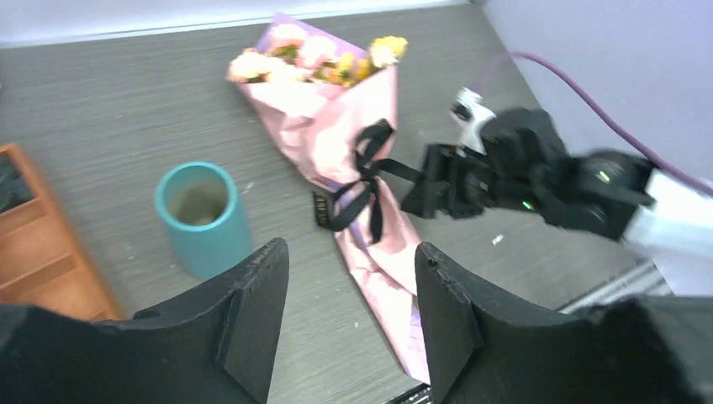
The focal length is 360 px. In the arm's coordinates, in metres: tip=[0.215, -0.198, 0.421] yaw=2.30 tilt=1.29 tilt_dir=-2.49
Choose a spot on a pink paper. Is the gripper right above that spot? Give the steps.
Pink paper: at (315, 115)
Spot straight below the gripper: (280, 327)
Offset right in the image ≈ 0.022 m
Offset up in the image ≈ 0.296 m
Image right, in the arm's axes = (cos(yaw), sin(yaw)) = (cos(2.30), sin(2.30)) = (-0.666, 0.746)
Image up, in the arm's axes = (-sin(yaw), cos(yaw)) = (-0.746, -0.666)
Move = offset right × image right + offset up × image up = 0.022 × (-0.666, 0.746) + 0.296 × (-0.746, -0.666) = (-0.235, -0.181) m
New position = tip + move = (0.215, -0.198) + (-0.235, -0.181) = (-0.020, -0.379) m
Length of the move = √((-0.235)² + (-0.181)²) = 0.297 m
Lined up (within 0.02 m)? 0.297 ≥ 0.02, so no
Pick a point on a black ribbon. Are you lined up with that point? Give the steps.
Black ribbon: at (377, 134)
Spot straight below the gripper: (280, 327)
Offset right in the image ≈ 0.121 m
Offset up in the image ≈ 0.282 m
Image right, in the arm's axes = (cos(yaw), sin(yaw)) = (cos(2.30), sin(2.30)) = (-0.666, 0.746)
Image up, in the arm's axes = (-sin(yaw), cos(yaw)) = (-0.746, -0.666)
Move = offset right × image right + offset up × image up = 0.121 × (-0.666, 0.746) + 0.282 × (-0.746, -0.666) = (-0.291, -0.098) m
New position = tip + move = (0.215, -0.198) + (-0.291, -0.098) = (-0.076, -0.296) m
Length of the move = √((-0.291)² + (-0.098)²) = 0.307 m
Lined up (within 0.02 m)? 0.307 ≥ 0.02, so no
